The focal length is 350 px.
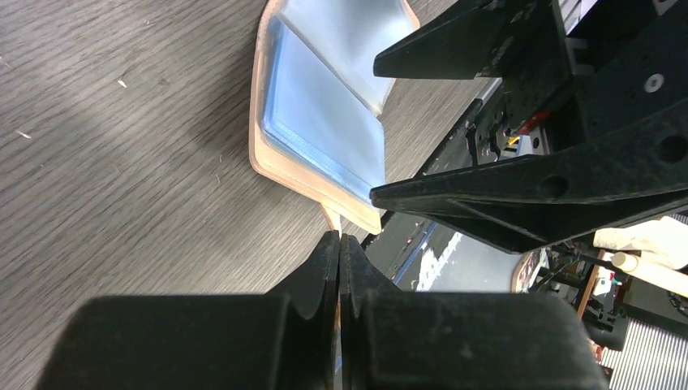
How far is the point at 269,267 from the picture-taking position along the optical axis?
8.03 inches

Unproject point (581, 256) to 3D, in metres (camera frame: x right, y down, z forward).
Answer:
(0.492, 0.125, 0.720)

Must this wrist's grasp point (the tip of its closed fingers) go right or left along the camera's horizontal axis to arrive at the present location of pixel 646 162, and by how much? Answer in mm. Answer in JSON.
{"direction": "right", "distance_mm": 88}

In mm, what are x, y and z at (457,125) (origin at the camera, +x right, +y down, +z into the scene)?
(112, -69, 344)

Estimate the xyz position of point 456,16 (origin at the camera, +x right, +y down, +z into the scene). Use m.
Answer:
(0.054, -0.086, 0.166)

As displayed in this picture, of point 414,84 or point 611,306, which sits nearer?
point 414,84

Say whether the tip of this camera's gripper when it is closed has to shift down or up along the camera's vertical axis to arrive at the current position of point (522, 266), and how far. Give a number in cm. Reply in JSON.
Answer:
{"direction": "down", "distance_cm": 11.0}

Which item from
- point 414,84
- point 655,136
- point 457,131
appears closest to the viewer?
point 655,136

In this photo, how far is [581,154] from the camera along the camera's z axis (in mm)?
112

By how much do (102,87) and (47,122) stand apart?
21 mm

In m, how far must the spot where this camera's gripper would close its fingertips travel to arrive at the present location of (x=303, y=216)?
0.069

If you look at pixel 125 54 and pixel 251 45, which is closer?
pixel 125 54

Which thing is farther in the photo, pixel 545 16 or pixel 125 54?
pixel 545 16

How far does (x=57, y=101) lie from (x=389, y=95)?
0.189 m

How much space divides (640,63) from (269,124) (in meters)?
0.132

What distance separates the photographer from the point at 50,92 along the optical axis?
4.51 inches

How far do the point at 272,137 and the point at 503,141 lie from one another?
0.348 meters

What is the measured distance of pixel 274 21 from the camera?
0.163 metres

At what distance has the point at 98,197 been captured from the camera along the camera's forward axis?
0.432 ft

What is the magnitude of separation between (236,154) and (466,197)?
0.108m

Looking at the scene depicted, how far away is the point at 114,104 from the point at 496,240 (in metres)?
0.173

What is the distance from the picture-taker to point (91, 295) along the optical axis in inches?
5.40

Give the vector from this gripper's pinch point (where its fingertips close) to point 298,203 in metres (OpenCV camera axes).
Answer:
(-0.024, -0.014, 0.059)

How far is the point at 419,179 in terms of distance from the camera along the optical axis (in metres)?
0.153

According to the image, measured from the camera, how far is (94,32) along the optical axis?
11.9cm

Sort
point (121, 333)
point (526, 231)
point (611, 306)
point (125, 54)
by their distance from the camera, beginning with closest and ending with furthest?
point (121, 333) → point (125, 54) → point (526, 231) → point (611, 306)

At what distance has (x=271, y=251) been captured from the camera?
7.93 inches
